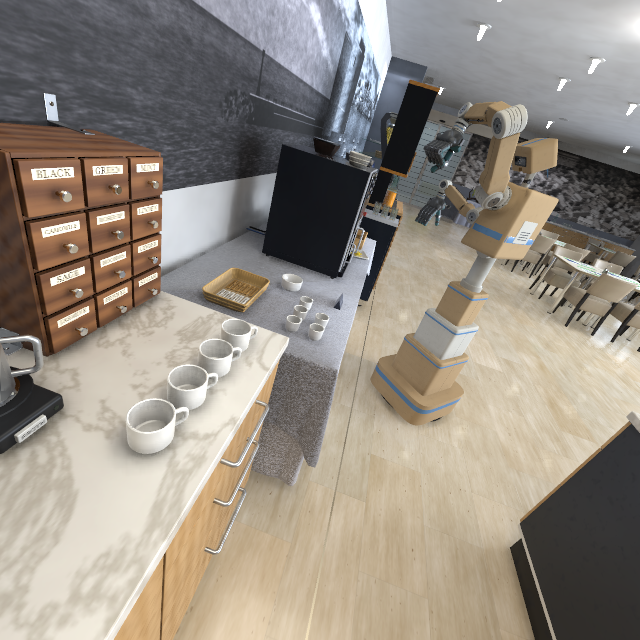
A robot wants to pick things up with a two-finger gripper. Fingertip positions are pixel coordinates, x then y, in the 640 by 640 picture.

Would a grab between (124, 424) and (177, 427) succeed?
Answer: Yes

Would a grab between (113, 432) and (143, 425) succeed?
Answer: Yes

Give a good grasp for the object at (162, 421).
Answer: [[124, 423], [177, 427]]

